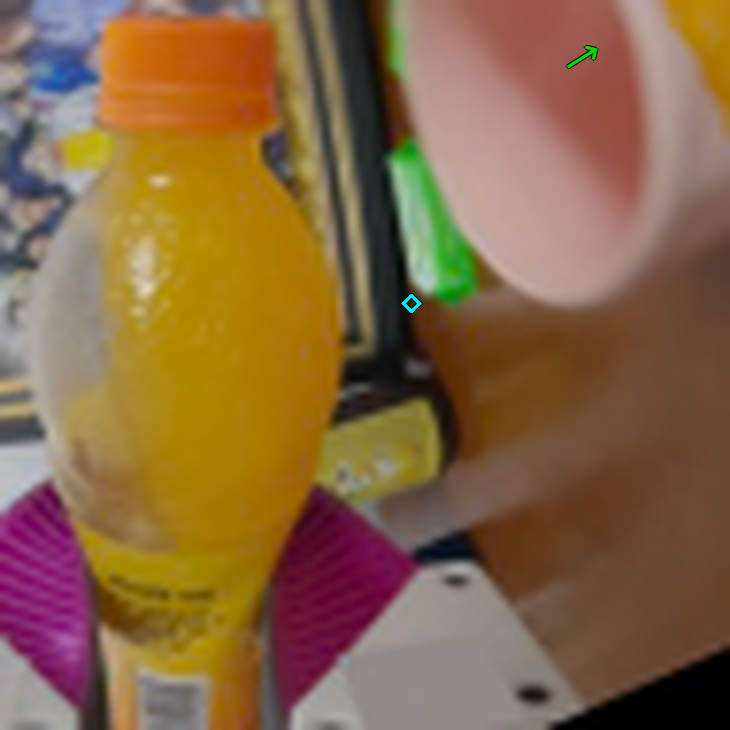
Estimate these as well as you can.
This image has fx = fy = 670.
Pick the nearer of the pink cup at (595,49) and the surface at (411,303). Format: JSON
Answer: {"value": "pink cup at (595,49)"}
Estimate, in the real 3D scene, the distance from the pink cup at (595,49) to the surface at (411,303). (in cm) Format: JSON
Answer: {"value_cm": 29.7}
